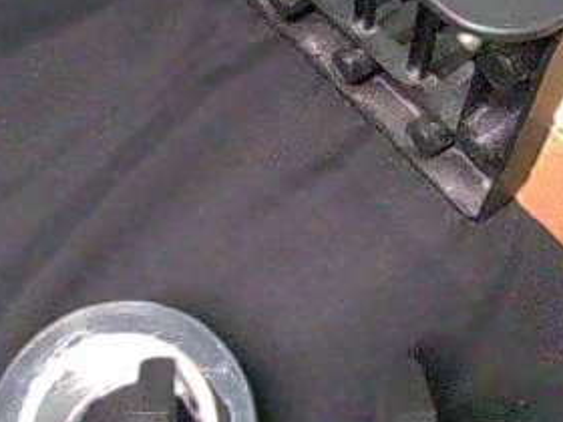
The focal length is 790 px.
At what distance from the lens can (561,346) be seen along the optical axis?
198mm

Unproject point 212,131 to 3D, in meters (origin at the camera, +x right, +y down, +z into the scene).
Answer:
(-0.021, -0.024, 0.232)

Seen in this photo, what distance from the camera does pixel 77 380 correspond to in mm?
184

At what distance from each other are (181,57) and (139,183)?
4.6cm

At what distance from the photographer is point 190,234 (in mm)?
217

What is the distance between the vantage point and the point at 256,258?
21.3 centimetres

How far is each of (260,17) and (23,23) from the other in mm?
79

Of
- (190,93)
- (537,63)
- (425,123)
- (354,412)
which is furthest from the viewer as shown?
(190,93)

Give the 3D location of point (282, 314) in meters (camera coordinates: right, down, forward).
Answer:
(0.000, 0.026, 0.205)

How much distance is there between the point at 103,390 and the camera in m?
0.186

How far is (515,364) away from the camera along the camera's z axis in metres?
0.197

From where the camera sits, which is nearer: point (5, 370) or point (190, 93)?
point (5, 370)

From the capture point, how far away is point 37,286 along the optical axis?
8.33 inches

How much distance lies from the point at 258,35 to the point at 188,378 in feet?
0.391

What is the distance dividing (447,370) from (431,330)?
1.1cm

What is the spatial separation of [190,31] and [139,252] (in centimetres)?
7.8

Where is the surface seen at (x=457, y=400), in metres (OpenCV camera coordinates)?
(0.042, 0.045, 0.193)

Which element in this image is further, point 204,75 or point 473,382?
point 204,75

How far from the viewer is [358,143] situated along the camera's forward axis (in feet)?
0.747

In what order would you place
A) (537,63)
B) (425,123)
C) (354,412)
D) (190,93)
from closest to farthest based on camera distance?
1. (537,63)
2. (354,412)
3. (425,123)
4. (190,93)

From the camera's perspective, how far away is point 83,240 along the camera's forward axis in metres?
0.217

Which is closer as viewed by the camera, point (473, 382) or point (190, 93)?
point (473, 382)

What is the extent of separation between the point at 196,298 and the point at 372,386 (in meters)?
0.050
